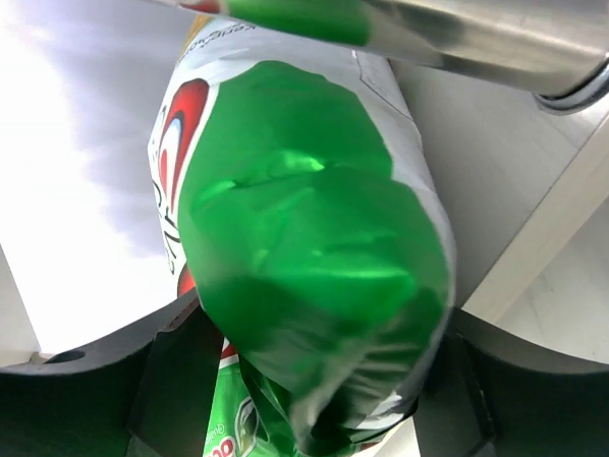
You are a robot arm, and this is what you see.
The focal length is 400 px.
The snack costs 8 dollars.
Prompt: Which of pixel (x=546, y=2) and pixel (x=570, y=201) is at the front, depth-wise?
Response: pixel (x=546, y=2)

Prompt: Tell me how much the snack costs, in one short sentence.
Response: The snack costs 8 dollars.

Prompt: How far from the camera would you say the bag @ (x=310, y=277) is?
Response: 77 mm

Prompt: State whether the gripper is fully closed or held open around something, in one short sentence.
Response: The gripper is held open around something between its fingers.

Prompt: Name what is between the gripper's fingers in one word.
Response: Bag

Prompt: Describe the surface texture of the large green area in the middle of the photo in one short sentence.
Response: It is shiny and crinkled.

